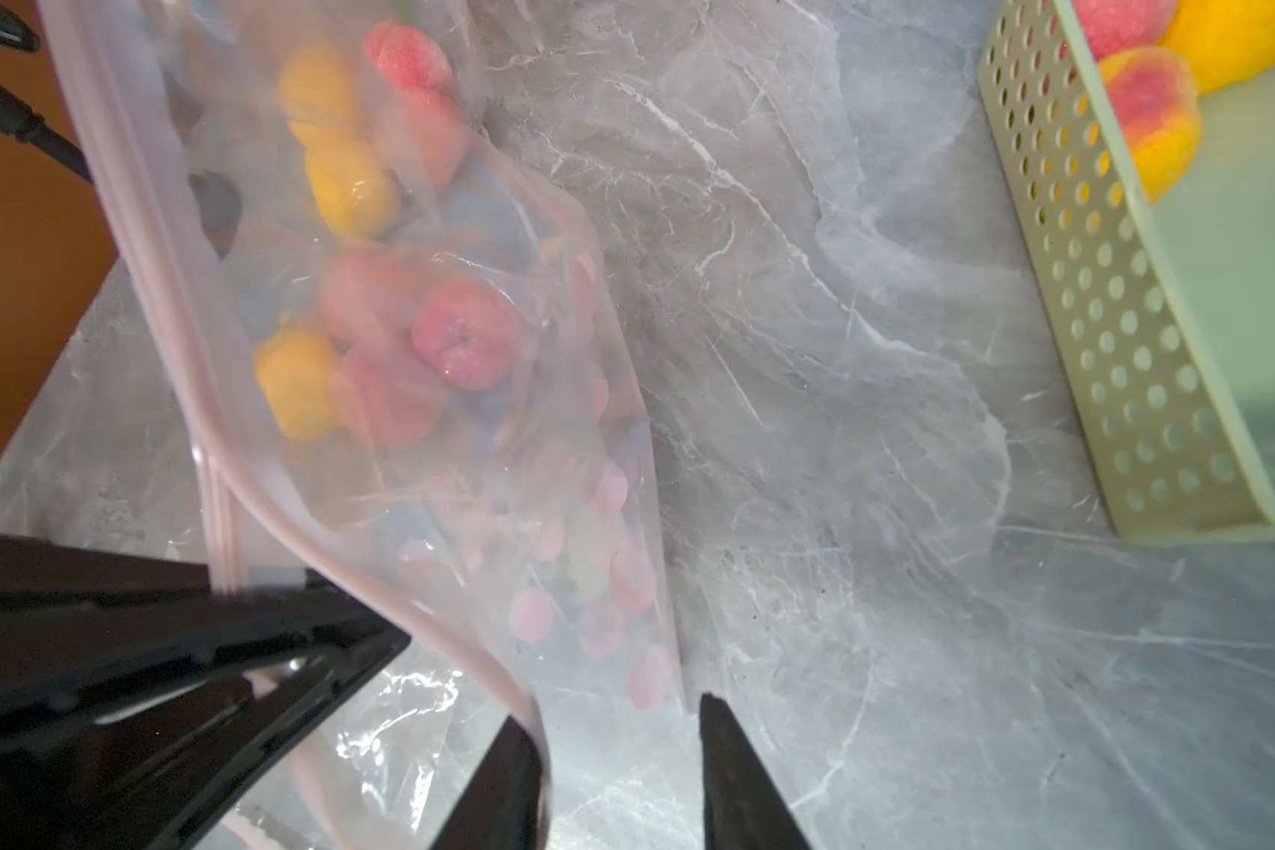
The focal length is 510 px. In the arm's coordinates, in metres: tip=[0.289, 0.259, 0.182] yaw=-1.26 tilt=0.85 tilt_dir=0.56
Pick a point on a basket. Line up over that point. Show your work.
Basket: pixel (1177, 313)
Spot straight below the gripper: (713, 674)
Gap right in the image ≈ 0.170 m
Gap up in the image ≈ 0.111 m
Image right, in the arm's axes = (cos(yaw), sin(yaw)) = (cos(-1.26), sin(-1.26)) = (0.306, -0.952)
Image up, in the arm's axes = (-sin(yaw), cos(yaw)) = (0.952, 0.306)
Move = gap right × image right + gap up × image up = 0.170 × (0.306, -0.952) + 0.111 × (0.952, 0.306) = (0.158, -0.128) m
Target = tip + move = (0.289, 0.259) + (0.158, -0.128) = (0.447, 0.131) m
Distance to move = √(0.158² + (-0.128)²) = 0.203 m
Lined up to begin with (within 0.02 m)? 0.203 ≥ 0.02, so no
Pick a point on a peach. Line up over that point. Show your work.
Peach: pixel (1153, 88)
Spot straight below the gripper: (713, 674)
Gap right in the image ≈ 0.206 m
Gap up in the image ≈ 0.222 m
Image right, in the arm's axes = (cos(yaw), sin(yaw)) = (cos(-1.26), sin(-1.26)) = (0.306, -0.952)
Image up, in the arm's axes = (-sin(yaw), cos(yaw)) = (0.952, 0.306)
Move = gap right × image right + gap up × image up = 0.206 × (0.306, -0.952) + 0.222 × (0.952, 0.306) = (0.274, -0.128) m
Target = tip + move = (0.289, 0.259) + (0.274, -0.128) = (0.563, 0.131) m
Distance to move = √(0.274² + (-0.128)²) = 0.302 m
Lined up to begin with (within 0.02 m)? 0.302 ≥ 0.02, so no
